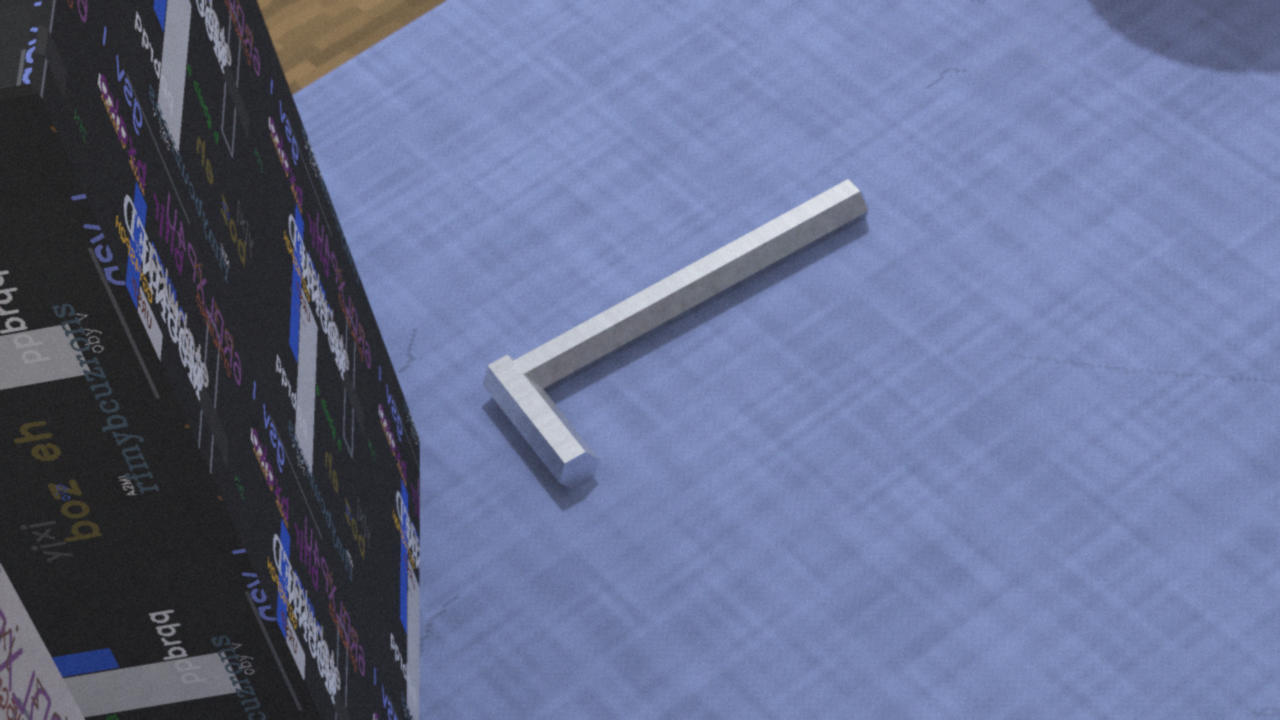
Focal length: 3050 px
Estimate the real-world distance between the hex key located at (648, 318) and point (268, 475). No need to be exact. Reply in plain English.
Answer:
Roughly 12 cm in a straight line.
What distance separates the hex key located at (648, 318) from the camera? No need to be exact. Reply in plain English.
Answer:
I'd say 47 cm.
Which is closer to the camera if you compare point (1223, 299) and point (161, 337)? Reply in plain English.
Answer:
Point (161, 337), it seems.
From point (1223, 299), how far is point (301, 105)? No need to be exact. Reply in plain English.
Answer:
Around 17 cm, point to point.
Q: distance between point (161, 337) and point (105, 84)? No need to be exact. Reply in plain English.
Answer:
Best guess: 3 cm.
